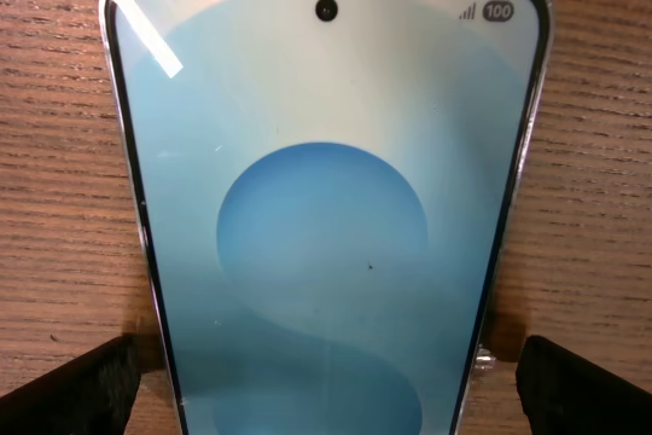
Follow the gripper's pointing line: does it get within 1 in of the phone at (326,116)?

no

